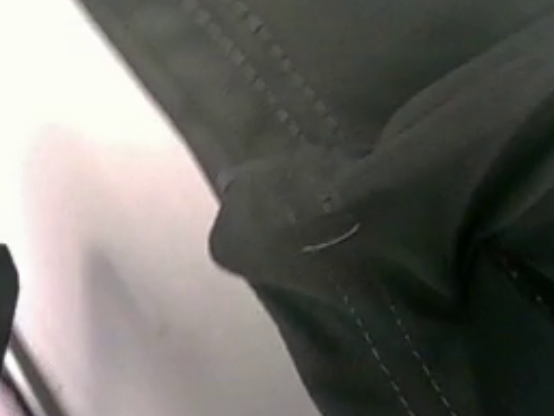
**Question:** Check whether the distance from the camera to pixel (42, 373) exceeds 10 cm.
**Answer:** yes

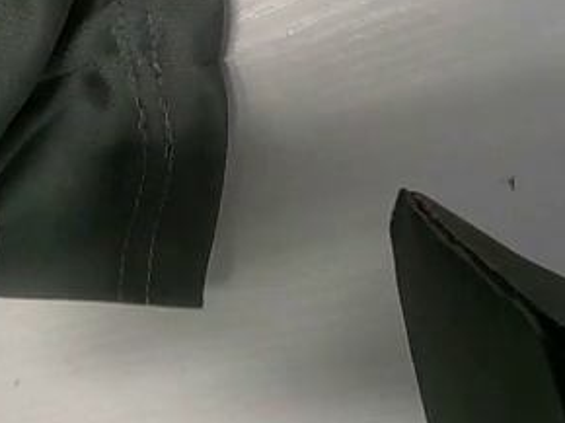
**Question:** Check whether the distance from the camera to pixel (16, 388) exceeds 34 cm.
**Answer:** no

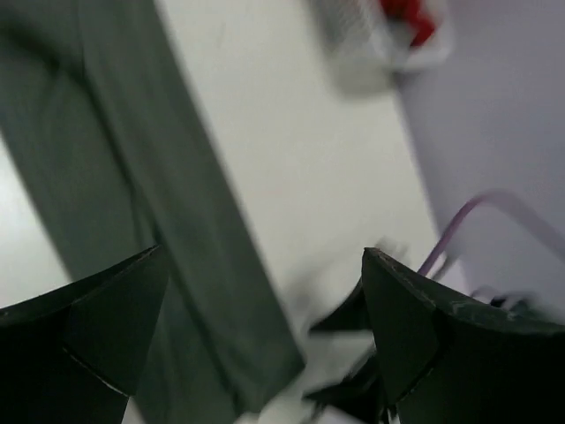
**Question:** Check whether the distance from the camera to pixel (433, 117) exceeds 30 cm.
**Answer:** yes

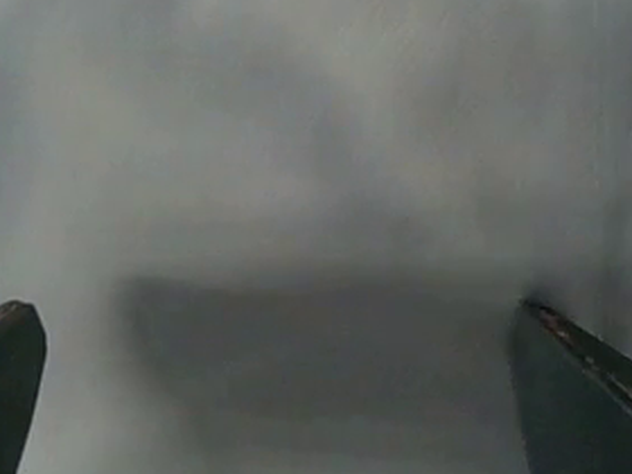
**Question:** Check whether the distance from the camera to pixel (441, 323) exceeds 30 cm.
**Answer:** no

